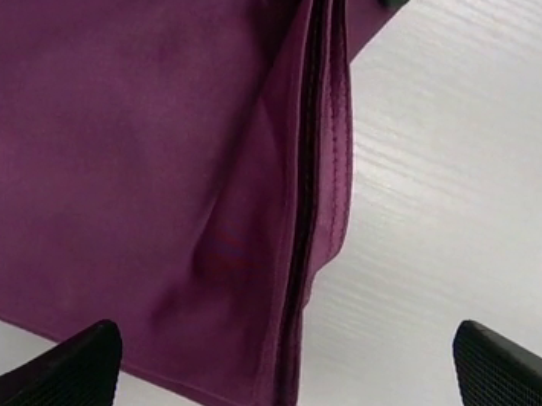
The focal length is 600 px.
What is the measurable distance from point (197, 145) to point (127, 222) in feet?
0.125

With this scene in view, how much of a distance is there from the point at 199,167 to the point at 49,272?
0.068 meters

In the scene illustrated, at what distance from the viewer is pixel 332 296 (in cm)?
23.9

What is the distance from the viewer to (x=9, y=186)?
0.715 ft

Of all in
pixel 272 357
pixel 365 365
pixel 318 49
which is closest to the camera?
pixel 318 49

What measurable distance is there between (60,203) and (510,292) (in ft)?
0.600

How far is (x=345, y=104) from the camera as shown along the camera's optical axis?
0.211m

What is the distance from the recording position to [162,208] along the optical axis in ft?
0.738

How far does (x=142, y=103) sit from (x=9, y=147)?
49 mm

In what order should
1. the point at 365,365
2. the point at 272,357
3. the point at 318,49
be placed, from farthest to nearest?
the point at 365,365 → the point at 272,357 → the point at 318,49

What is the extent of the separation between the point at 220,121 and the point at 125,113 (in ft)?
0.110

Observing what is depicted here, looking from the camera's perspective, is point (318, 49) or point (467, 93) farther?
point (467, 93)

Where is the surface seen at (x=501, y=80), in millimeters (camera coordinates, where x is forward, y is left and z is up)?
(235, -90, 48)

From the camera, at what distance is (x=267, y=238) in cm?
21.7

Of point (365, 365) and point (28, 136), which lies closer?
point (28, 136)

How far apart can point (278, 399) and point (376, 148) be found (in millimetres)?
106

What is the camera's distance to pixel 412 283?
9.51 inches

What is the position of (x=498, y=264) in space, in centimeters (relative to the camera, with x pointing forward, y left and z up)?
(24.4, -9.5, -2.6)

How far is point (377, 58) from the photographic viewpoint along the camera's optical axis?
230mm

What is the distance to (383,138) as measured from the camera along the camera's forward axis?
0.766 ft

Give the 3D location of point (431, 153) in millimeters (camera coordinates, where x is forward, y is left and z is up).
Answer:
(236, -63, 19)

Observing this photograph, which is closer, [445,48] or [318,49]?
[318,49]

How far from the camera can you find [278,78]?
213 mm
